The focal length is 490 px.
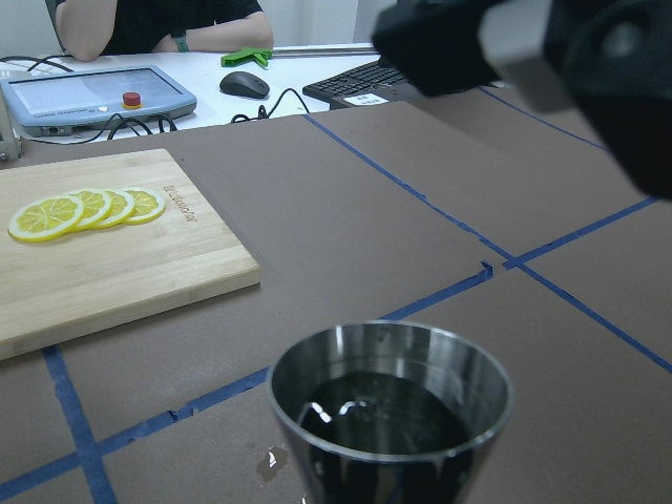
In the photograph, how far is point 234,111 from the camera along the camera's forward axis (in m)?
0.971

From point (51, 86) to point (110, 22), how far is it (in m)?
0.302

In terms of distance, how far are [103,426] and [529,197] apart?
52.2cm

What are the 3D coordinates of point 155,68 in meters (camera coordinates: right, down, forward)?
(-0.376, -0.388, 1.016)

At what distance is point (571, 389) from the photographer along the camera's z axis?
359 millimetres

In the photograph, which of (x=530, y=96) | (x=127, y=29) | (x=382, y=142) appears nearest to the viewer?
(x=530, y=96)

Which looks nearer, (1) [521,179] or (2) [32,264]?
(2) [32,264]

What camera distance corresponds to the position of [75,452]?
274 millimetres

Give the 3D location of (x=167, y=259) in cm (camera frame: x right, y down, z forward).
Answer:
(-13.6, 0.4, 39.2)

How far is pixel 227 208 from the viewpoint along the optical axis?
0.498 meters

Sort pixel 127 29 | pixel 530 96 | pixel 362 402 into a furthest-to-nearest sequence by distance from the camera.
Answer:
pixel 127 29
pixel 362 402
pixel 530 96

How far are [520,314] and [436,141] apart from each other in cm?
36.6

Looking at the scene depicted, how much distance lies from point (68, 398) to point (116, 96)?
0.735 m

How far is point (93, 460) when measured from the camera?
0.272 metres

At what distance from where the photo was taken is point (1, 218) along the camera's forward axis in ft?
1.334

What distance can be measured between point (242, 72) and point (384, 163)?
22.64 inches

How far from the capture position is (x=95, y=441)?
0.281 meters

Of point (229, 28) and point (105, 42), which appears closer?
point (105, 42)

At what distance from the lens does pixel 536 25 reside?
0.282 ft

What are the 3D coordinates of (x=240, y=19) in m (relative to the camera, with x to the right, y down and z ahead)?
(-0.255, -0.628, 1.300)

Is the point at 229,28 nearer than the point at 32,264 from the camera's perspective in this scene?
No

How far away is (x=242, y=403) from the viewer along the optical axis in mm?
314

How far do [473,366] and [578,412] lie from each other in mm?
269
